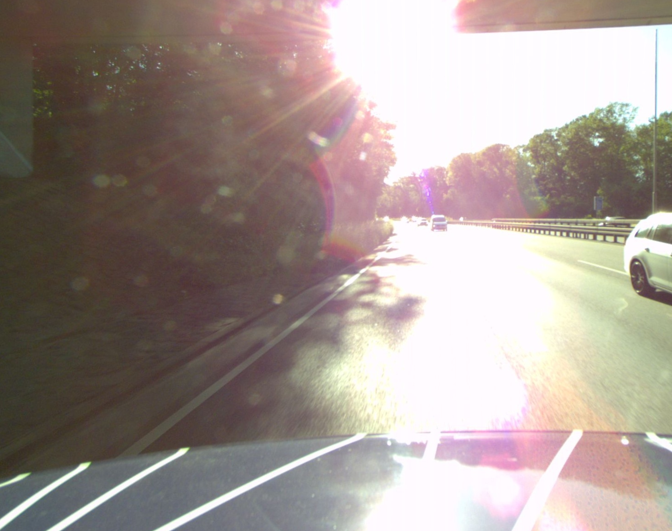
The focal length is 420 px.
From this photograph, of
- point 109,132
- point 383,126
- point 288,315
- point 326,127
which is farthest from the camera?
point 383,126

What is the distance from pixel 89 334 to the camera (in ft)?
25.8

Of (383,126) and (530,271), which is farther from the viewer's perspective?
(383,126)

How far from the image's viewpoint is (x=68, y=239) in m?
10.7

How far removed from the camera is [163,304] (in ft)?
32.5

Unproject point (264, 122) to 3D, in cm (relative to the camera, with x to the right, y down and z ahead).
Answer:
(-265, -582, 1757)

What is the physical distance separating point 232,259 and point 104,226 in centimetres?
305

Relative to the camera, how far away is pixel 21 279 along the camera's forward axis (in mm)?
8634

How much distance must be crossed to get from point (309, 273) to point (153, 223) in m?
4.60

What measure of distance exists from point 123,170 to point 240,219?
661 centimetres

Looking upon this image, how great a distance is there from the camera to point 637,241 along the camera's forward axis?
6.76m

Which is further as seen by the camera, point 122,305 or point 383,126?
point 383,126

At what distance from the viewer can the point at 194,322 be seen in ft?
25.0

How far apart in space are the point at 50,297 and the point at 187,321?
2590 mm

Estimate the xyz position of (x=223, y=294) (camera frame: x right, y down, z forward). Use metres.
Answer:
(-2.28, 0.57, 10.33)

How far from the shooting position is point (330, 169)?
111 ft

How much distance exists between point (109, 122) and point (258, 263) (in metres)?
7.81

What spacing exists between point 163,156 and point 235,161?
2.14 m

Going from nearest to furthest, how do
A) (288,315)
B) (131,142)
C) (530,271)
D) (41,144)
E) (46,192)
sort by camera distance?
(288,315) < (530,271) < (46,192) < (41,144) < (131,142)

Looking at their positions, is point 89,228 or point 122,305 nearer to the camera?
point 122,305

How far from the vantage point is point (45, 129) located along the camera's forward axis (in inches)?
559

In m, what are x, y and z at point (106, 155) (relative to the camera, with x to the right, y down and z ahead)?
(-7.42, -3.86, 16.27)

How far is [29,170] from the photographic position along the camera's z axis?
13080 mm
